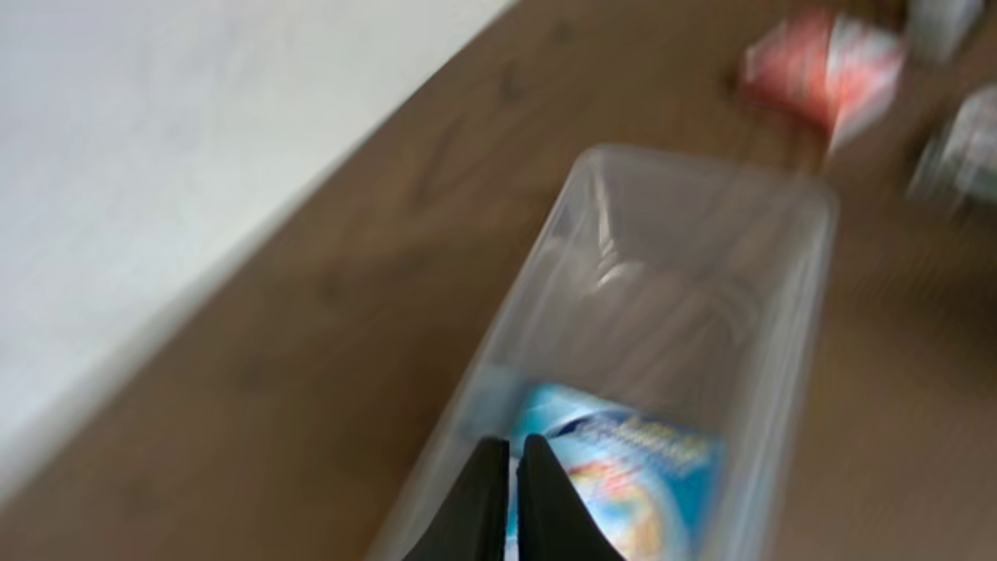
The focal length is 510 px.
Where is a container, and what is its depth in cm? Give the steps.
Pixel: (656, 317)
Edges: (481, 348), (796, 409)
Span in the image = √((796 - 481)² + (409 - 348)²) = 321 px
Real span ≈ 19.9 cm
Depth = focal length · real span / span in the image = 510 · 19.9 / 321 = 31.6 cm
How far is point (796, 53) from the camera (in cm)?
39.0
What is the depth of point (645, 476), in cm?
26.3
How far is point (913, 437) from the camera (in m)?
0.281
